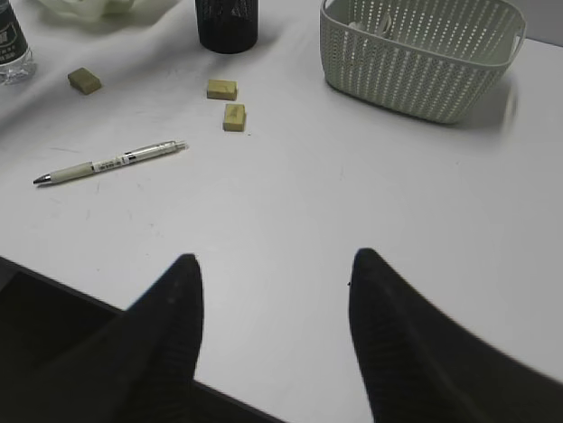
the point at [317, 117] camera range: 49.4 centimetres.
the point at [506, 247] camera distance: 40.0 centimetres.
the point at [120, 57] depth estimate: 54.0 centimetres.
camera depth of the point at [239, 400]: 31.8 centimetres.
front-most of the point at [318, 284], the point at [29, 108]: The point at [318, 284].
